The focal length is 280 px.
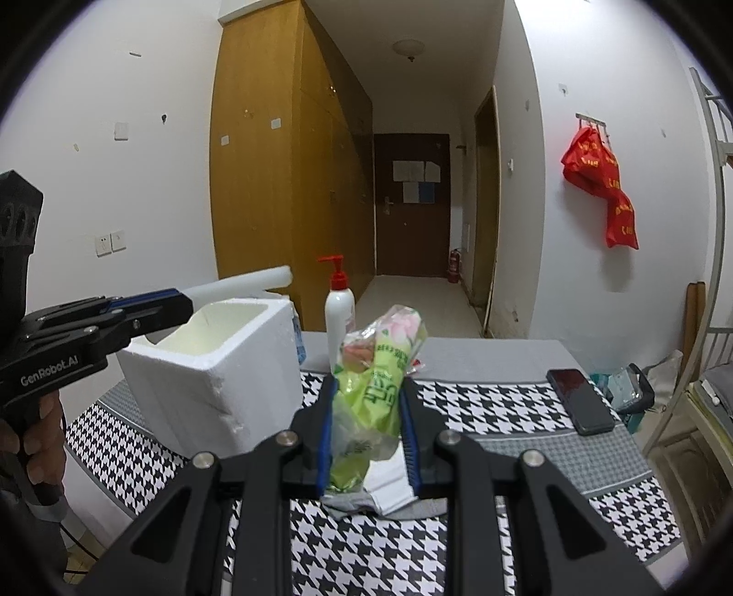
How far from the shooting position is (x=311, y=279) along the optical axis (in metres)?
1.74

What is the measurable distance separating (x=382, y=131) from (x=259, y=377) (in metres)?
3.97

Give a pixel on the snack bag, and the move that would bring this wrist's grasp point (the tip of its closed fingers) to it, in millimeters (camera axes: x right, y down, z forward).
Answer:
(376, 380), offset (2, -10, -23)

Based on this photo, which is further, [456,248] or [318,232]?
[456,248]

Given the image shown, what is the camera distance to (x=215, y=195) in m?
1.44

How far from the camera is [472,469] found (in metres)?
0.06

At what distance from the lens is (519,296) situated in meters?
1.45

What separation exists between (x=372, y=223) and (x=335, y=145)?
1.76 meters

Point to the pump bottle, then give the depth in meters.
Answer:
[340,316], 0.427 meters

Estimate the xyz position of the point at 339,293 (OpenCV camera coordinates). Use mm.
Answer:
(-43, -28, 430)

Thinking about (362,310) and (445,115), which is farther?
(445,115)

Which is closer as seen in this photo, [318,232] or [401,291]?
[318,232]

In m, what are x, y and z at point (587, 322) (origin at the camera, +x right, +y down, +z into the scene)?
(1.189, 0.054, 1.177)

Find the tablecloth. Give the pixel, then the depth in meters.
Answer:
(495, 408), 0.371 meters

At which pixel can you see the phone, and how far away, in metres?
(579, 401), 0.333 metres

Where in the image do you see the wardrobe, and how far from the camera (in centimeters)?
(274, 183), 135.9 centimeters

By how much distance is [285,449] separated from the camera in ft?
0.24

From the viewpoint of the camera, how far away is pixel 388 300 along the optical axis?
10.143ft

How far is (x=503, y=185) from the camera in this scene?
1658 millimetres

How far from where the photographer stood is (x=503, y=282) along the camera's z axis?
1.78m

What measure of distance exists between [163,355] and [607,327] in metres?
1.82

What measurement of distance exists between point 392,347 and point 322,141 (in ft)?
6.51
